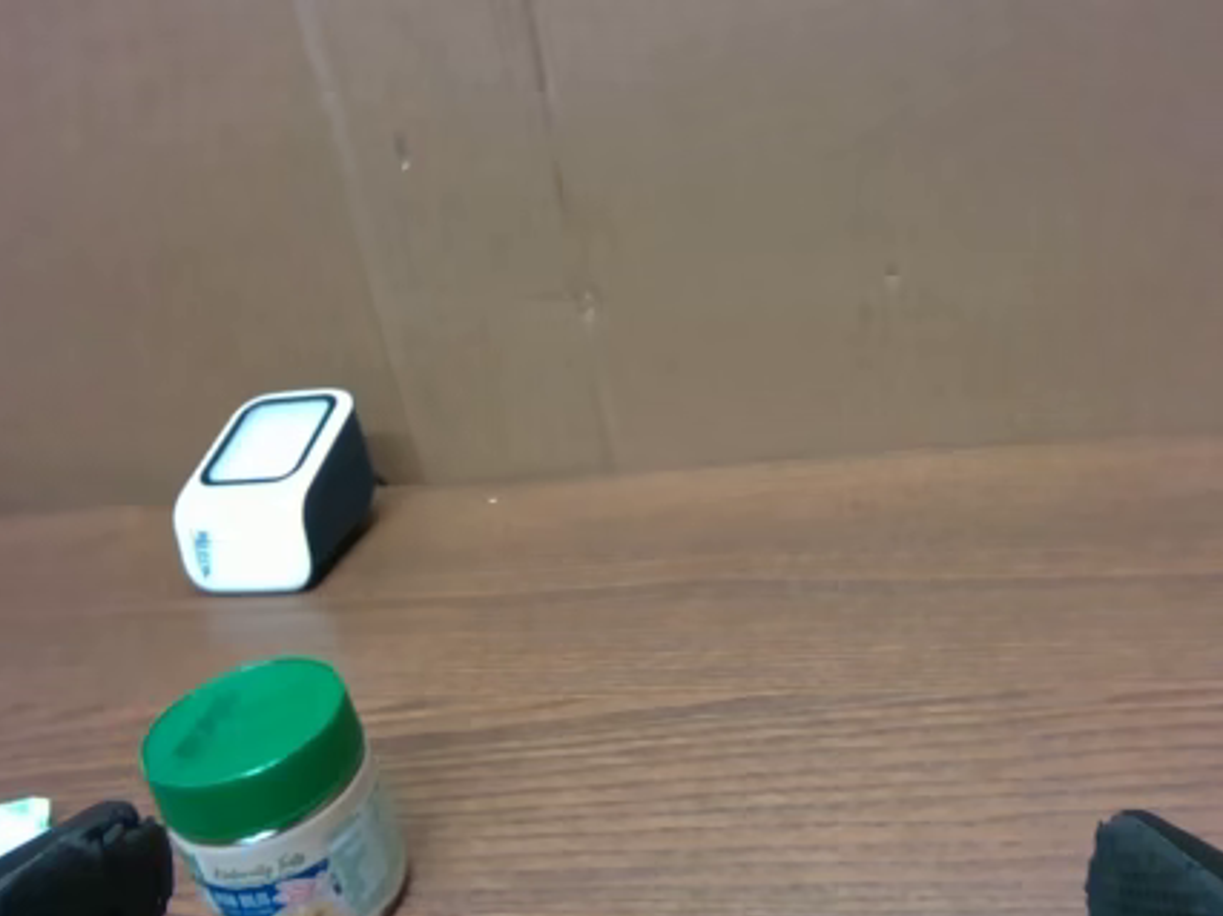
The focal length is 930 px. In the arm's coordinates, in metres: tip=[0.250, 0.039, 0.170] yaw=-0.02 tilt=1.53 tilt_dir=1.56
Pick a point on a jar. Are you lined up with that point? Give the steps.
Jar: at (262, 776)
Where the gripper would land if it went straight down: below the image
Error right in the image ≈ -0.133 m
Error up in the image ≈ 0.143 m
Image right, in the arm's axes = (cos(yaw), sin(yaw)) = (cos(-0.02), sin(-0.02)) = (1.000, -0.020)
Image up, in the arm's axes = (-sin(yaw), cos(yaw)) = (0.020, 1.000)
Move = error right * image right + error up * image up = -0.133 * (1.000, -0.020) + 0.143 * (0.020, 1.000) = (-0.130, 0.146) m
Goal = tip + move = (0.250, 0.039) + (-0.130, 0.146) = (0.120, 0.185) m
Length of the move = sqrt((-0.130)^2 + 0.146^2) = 0.195 m
Lined up (within 0.02 m)? 0.195 >= 0.02, so no
